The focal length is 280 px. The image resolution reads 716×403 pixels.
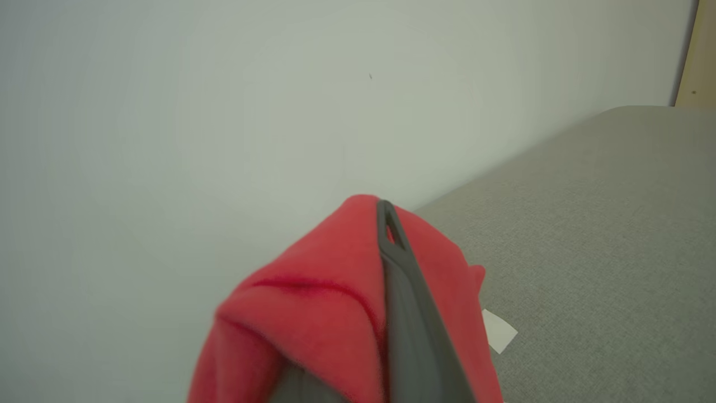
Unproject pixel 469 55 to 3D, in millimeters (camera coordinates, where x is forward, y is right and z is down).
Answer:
(511, 209, -261)

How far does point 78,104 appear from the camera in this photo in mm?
297

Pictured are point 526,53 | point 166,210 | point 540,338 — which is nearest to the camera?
point 540,338

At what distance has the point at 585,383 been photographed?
0.747ft

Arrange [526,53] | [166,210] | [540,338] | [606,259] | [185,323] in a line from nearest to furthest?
1. [540,338]
2. [606,259]
3. [166,210]
4. [185,323]
5. [526,53]

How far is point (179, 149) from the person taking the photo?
1.193 feet

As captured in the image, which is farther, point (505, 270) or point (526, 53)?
point (526, 53)

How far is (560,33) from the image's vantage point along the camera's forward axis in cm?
59.4

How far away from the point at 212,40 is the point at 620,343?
54.2 centimetres

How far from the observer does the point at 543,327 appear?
0.276 meters

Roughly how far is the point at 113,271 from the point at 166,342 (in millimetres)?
177

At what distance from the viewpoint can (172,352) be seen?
1.619 ft

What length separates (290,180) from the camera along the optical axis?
1.492 feet

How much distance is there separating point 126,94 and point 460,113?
1.774 ft

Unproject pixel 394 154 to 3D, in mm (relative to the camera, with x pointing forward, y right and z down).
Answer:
(526, 72, -80)

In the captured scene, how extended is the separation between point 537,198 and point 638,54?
757 mm

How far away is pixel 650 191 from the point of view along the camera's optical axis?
1.352 ft

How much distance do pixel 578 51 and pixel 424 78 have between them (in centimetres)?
47.0

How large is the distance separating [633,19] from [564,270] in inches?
32.80

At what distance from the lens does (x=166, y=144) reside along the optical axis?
35.5 centimetres

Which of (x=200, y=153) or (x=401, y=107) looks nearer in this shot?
(x=200, y=153)

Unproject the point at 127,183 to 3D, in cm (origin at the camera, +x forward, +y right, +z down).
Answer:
(35.2, -29.8, -1.6)

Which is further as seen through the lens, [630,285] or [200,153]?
[200,153]
